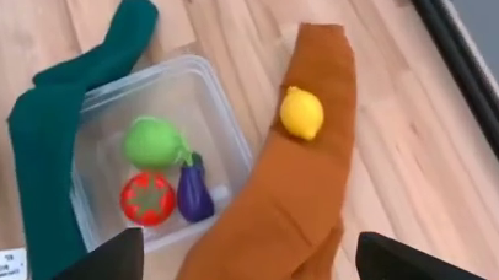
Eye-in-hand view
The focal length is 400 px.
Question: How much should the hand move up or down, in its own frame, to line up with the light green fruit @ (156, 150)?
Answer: Down by 57 mm.

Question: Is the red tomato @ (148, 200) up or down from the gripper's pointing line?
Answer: Down.

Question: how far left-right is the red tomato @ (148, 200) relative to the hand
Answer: Left by 70 mm.

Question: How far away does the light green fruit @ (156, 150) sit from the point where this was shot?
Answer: 400 mm.

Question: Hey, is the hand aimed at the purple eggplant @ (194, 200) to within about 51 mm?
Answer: No.

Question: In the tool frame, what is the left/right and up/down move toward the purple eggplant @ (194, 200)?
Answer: Left by 25 mm; down by 103 mm.

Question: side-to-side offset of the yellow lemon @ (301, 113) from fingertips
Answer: Right by 84 mm.

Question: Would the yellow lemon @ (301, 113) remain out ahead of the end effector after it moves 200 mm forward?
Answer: Yes.

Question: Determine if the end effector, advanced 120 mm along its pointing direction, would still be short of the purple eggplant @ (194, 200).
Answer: Yes.

